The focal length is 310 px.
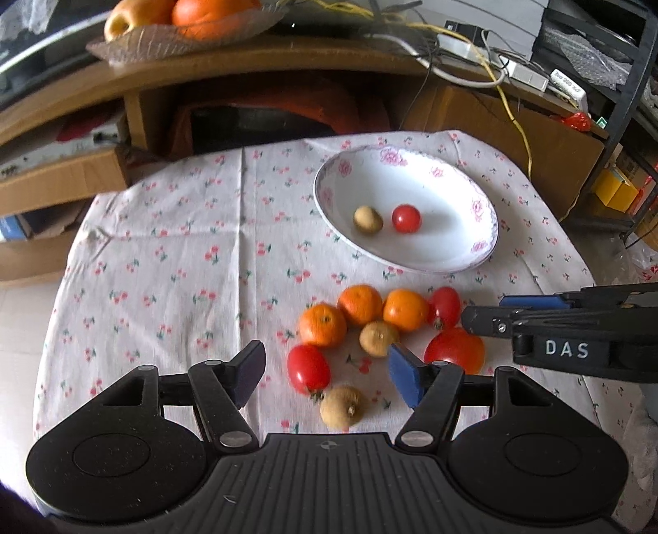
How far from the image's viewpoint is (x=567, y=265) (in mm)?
288

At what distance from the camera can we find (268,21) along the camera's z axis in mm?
244

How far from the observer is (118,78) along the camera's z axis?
20.6cm

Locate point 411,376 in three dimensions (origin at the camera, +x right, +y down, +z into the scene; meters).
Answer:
(0.029, 0.035, 0.102)

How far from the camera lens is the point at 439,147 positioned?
365 mm

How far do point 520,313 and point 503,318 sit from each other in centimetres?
1.4

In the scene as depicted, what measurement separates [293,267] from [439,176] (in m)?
0.199

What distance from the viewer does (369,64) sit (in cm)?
28.9

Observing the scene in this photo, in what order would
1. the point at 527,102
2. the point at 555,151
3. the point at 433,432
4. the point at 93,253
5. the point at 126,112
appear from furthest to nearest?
1. the point at 555,151
2. the point at 527,102
3. the point at 126,112
4. the point at 93,253
5. the point at 433,432

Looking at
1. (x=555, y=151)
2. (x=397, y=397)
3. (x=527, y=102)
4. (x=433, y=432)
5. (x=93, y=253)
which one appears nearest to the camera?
(x=433, y=432)

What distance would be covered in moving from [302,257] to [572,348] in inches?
8.31

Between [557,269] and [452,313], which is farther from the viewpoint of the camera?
[557,269]

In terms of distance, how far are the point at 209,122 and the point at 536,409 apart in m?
0.439

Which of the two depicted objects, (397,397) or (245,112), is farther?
(245,112)

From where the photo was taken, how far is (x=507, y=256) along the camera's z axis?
286mm

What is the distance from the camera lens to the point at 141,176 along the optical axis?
0.307 metres

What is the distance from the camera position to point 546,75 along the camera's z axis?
46.1cm

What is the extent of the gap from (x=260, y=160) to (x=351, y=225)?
0.152m

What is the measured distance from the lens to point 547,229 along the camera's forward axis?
0.319 meters

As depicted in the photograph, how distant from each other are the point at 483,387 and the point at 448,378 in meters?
0.012

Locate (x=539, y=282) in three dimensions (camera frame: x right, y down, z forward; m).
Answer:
(0.221, 0.005, 0.268)

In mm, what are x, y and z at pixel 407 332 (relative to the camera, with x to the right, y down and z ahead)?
(60, 41, 224)
